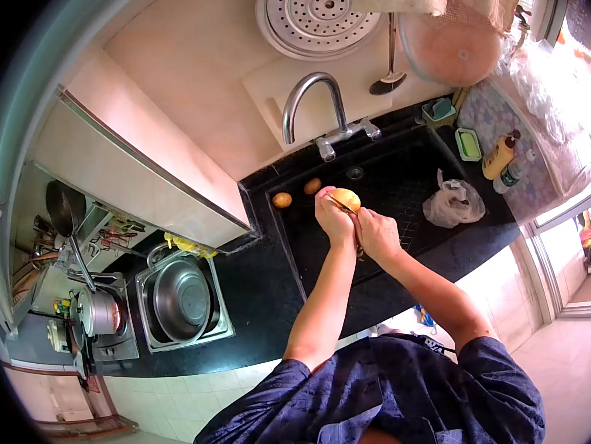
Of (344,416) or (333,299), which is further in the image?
(333,299)

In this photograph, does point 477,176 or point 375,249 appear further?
point 477,176

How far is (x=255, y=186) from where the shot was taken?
0.815 metres

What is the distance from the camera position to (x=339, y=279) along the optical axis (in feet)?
1.337

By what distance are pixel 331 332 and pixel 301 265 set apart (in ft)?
1.251

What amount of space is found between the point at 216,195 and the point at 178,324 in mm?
597

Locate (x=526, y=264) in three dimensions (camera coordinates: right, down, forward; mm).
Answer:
(1507, 285, 880)

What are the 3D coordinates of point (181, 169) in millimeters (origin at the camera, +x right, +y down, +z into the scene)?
(-242, -108, 425)

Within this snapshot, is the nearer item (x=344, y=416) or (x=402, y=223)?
(x=344, y=416)

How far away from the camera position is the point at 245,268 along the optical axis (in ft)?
2.418

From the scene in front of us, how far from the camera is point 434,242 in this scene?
0.604m

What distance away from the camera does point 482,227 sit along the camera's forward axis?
0.536 meters

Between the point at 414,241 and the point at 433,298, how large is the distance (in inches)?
12.93

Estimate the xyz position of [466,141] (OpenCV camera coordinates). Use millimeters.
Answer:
(599, -290, 596)

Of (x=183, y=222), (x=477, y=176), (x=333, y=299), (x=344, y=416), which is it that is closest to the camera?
(x=344, y=416)

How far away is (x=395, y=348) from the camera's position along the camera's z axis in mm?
365

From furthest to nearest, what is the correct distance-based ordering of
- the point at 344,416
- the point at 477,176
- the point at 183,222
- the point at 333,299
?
the point at 183,222, the point at 477,176, the point at 333,299, the point at 344,416

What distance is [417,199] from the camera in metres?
0.724

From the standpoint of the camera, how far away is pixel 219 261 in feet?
2.556

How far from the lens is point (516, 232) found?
1.563 feet

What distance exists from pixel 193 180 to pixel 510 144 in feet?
2.880

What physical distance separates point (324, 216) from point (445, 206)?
42.3 centimetres

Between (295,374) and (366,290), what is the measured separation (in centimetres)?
40.0
